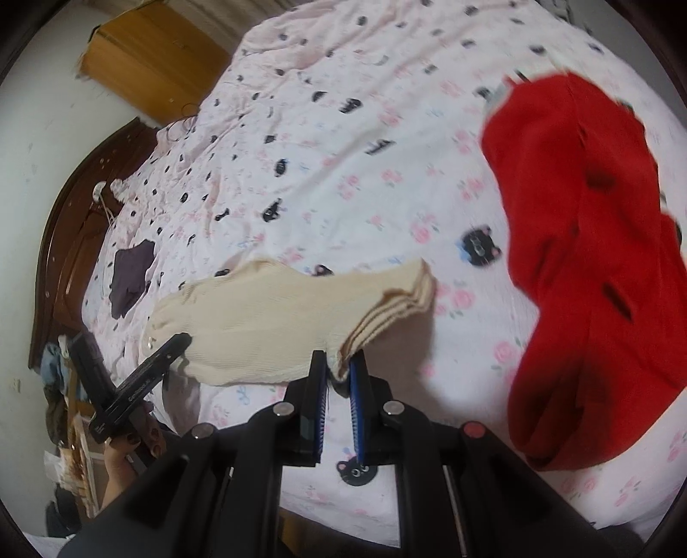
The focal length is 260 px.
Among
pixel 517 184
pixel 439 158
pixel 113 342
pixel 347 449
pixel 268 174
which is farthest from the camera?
pixel 113 342

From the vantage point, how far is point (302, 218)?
0.922ft

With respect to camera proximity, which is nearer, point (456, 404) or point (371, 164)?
point (456, 404)

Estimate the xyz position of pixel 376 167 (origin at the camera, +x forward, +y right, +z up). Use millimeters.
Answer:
(245, 40, 122)

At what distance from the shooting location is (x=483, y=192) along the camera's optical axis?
0.177m

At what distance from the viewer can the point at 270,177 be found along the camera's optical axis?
359mm

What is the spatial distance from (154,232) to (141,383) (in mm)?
662

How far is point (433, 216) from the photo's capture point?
7.74 inches

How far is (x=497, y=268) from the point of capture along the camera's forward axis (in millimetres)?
152

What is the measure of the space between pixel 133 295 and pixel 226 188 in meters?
0.390

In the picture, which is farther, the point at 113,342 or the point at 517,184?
the point at 113,342

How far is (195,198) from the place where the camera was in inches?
22.24

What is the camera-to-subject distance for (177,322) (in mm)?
328

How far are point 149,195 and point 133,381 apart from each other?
1.107 meters

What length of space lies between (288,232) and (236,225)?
0.357 feet

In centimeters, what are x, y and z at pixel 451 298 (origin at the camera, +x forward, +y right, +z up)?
(16.2, 7.5, -0.6)

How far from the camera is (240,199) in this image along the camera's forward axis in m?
0.394
